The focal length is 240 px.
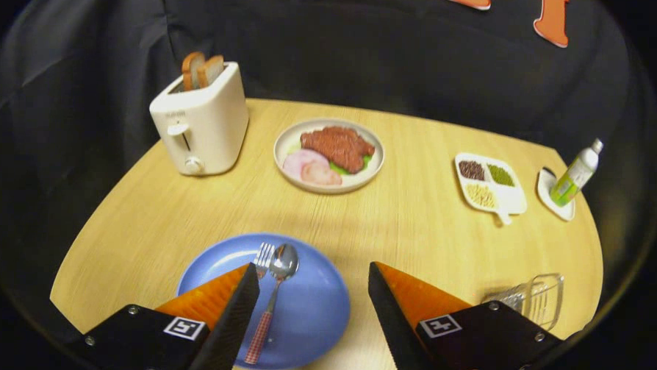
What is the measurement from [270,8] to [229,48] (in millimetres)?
234

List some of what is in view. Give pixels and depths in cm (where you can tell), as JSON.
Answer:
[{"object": "wire cutlery holder", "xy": [532, 299]}, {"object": "blue plate", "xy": [308, 315], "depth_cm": 23.9}, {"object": "wooden worktop", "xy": [411, 219], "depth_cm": 35.5}, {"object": "fork", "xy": [263, 256], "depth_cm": 29.0}, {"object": "bottle", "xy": [575, 173]}, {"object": "small saucer", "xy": [546, 188]}]

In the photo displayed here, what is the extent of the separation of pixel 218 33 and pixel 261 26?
179mm

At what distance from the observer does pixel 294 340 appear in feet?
0.695

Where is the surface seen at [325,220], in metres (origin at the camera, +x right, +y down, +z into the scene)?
(-0.005, 0.060, 0.353)

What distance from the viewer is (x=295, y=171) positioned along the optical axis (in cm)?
40.3

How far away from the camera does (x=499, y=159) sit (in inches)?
18.48

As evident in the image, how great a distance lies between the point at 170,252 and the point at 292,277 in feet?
0.615

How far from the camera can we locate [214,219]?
0.340 metres

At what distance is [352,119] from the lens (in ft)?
1.909

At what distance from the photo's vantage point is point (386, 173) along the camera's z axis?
43.2 cm

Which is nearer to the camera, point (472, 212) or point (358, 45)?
point (472, 212)

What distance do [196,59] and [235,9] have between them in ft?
1.314

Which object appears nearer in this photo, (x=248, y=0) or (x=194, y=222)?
(x=194, y=222)

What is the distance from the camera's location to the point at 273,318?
233 mm

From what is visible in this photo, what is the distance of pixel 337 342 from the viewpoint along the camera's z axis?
8.61 inches

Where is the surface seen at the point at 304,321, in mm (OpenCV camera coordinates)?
(-24, 180, 232)

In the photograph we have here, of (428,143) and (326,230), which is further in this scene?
(428,143)
